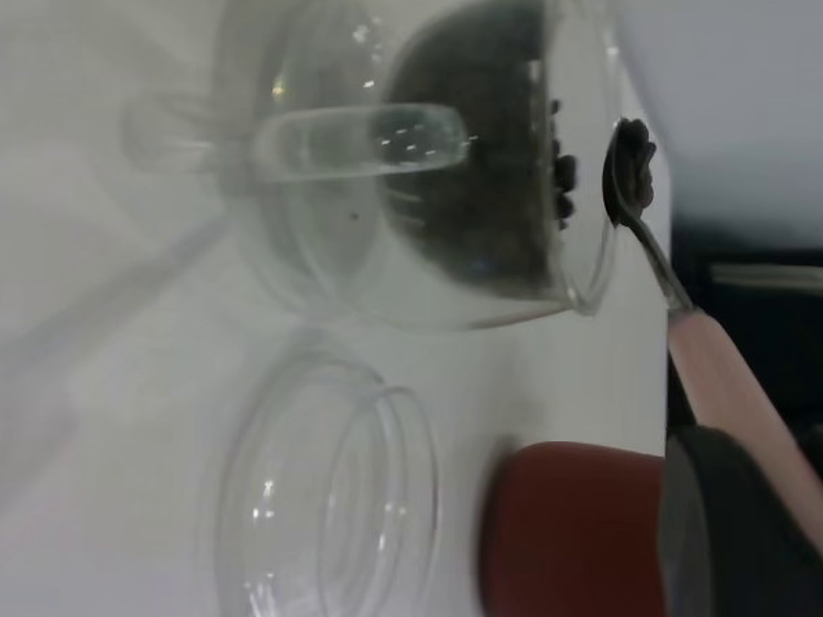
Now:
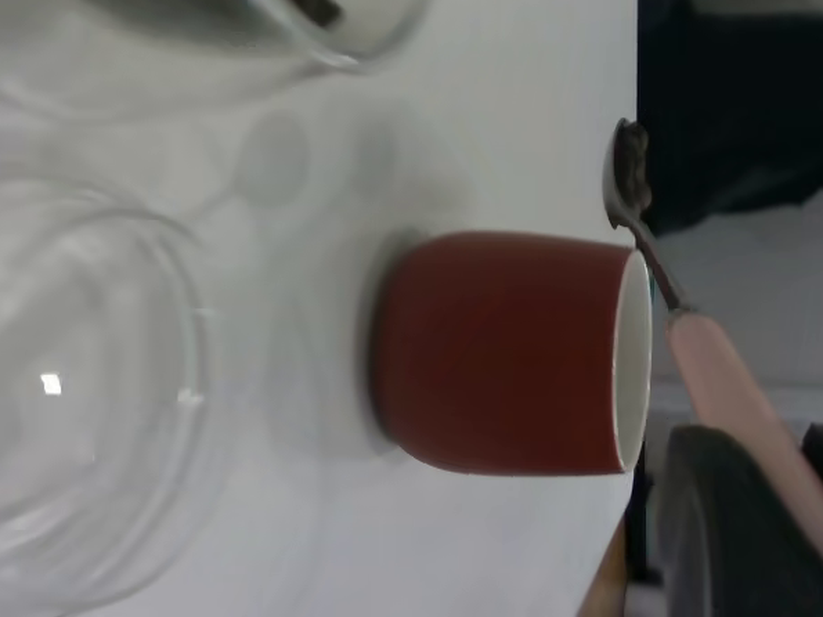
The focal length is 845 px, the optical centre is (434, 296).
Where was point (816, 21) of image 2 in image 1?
out of view
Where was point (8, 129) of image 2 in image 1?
[321, 332]
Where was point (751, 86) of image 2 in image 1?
[766, 349]
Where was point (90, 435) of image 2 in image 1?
[328, 555]
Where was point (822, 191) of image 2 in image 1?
out of view
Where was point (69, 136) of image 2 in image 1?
[346, 340]
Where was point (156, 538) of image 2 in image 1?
out of view
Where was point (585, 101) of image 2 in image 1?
[630, 348]
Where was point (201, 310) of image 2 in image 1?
[390, 475]
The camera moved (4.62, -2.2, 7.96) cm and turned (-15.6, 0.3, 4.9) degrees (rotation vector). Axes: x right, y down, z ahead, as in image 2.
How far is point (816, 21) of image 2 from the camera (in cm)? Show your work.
Same point in image 1: out of view, so can't triangulate
Depth: about 108.9 cm
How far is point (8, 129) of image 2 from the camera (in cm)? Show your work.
Same point in image 1: (321, 332)
Lens distortion: small
Without the rotation = (321, 332) rotated by (15.6, -0.3, -4.9) degrees = (307, 109)
Parallax in x = 307 - 8 = 299 px
Pixels from centre = 307 - 434 = -127 px
Depth = (focal length * move right - pixels from centre * move ahead) / parallax = (845 * 4.62 - (-127) * 7.96) / 299 = (3903.9 - (-1010.92)) / 299 = 4914.82 / 299 = 16.4 cm
